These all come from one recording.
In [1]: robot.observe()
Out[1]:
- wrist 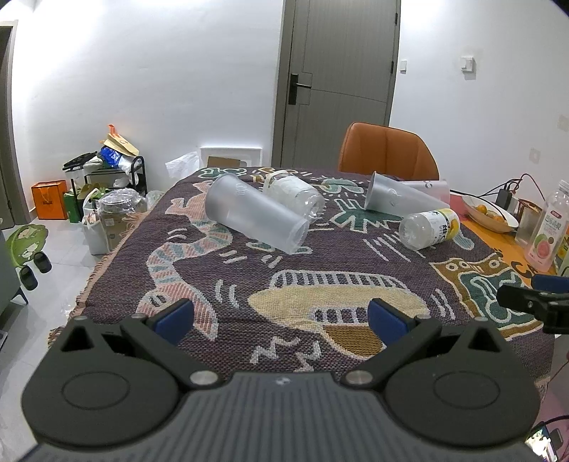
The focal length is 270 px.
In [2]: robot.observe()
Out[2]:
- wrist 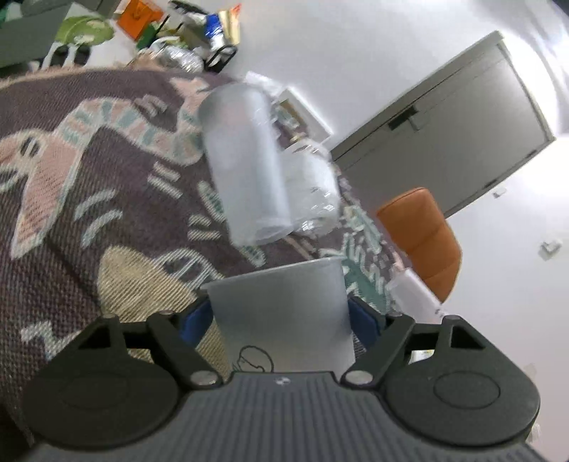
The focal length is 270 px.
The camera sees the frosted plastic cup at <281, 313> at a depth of 113 millimeters.
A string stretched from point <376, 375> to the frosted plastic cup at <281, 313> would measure 58 millimeters.
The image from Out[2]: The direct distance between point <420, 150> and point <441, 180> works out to 261 millimeters.
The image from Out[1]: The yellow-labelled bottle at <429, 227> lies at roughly 385 millimeters from the camera.
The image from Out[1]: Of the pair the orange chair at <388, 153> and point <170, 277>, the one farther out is the orange chair at <388, 153>.
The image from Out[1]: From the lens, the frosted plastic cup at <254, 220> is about 372 millimeters away.
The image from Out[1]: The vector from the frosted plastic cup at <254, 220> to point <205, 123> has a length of 1638 millimeters.
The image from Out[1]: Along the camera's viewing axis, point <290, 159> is 1904 millimeters out.
